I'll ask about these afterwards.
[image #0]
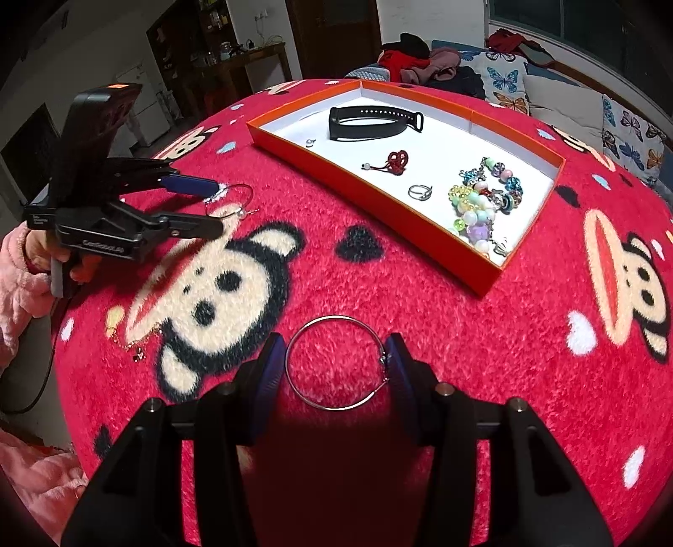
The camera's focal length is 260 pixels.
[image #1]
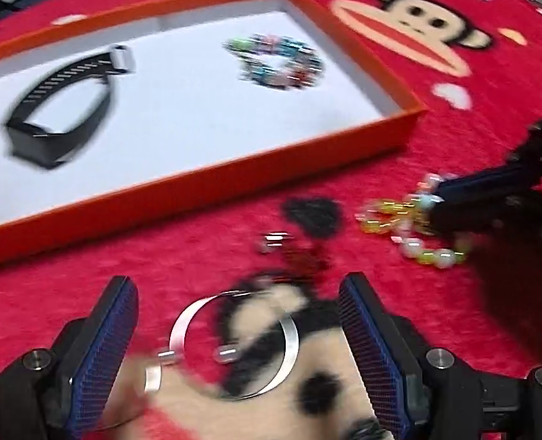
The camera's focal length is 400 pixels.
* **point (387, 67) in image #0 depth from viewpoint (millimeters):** 1026
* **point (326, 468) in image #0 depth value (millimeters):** 92
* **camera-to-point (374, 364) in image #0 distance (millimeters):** 120
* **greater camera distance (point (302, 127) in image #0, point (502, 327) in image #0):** point (302, 127) in image #0
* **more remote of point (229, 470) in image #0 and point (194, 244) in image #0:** point (194, 244) in image #0
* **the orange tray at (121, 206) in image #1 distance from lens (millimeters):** 171
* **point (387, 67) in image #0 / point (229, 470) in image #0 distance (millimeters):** 1541
